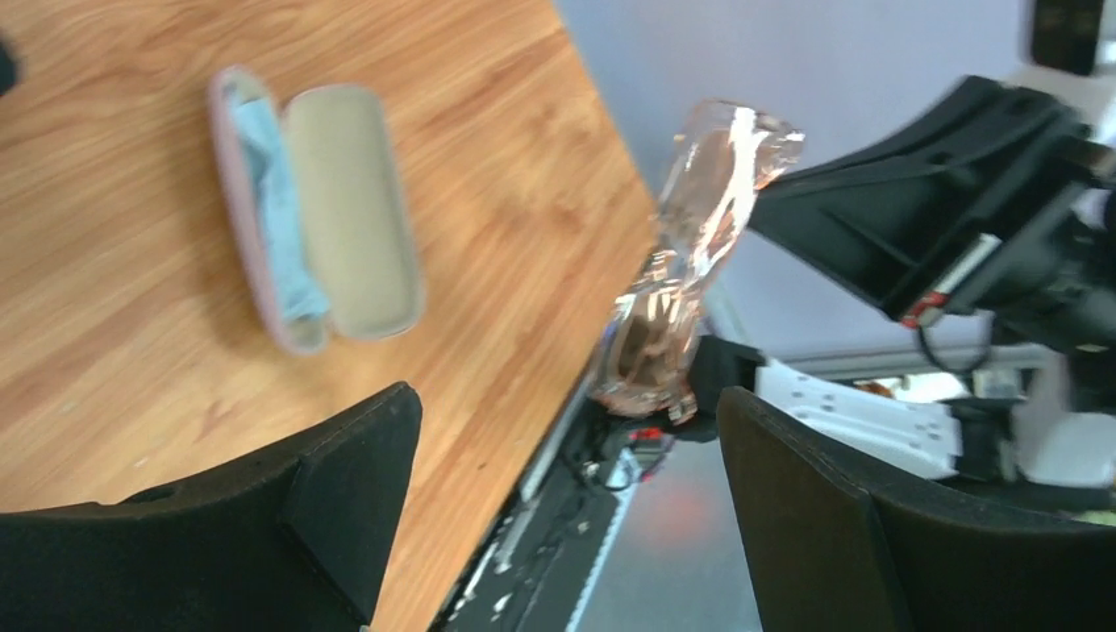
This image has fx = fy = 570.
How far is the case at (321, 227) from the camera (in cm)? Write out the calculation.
True size ~ 15.1 cm
Edge pixels: (292, 100), (346, 336)
Apparent size = sqrt((346 - 292)**2 + (336 - 100)**2) = 242 px
Depth = focal length * true size / apparent size = 570 * 15.1 / 242 = 35.6 cm
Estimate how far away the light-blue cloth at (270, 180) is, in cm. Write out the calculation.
True size ~ 12.3 cm
Edge pixels: (250, 100), (307, 318)
Apparent size = sqrt((307 - 250)**2 + (318 - 100)**2) = 225 px
Depth = focal length * true size / apparent size = 570 * 12.3 / 225 = 31.2 cm
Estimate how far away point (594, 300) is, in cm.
58.0
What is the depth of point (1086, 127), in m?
0.215
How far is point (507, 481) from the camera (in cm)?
46.1
